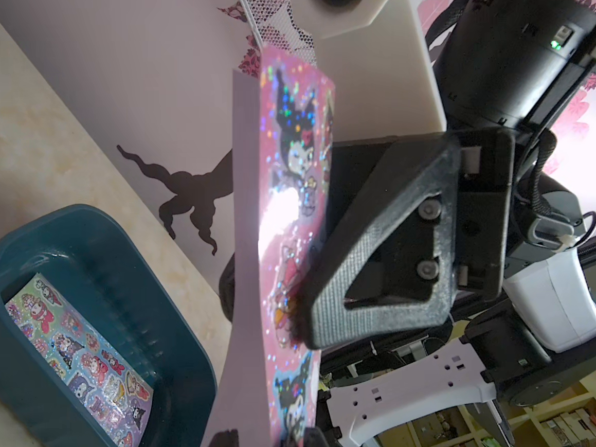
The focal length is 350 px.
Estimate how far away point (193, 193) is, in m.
0.640
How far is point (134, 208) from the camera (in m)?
0.526
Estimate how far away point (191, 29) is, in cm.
50.4
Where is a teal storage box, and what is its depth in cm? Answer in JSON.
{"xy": [72, 245], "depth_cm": 34.5}
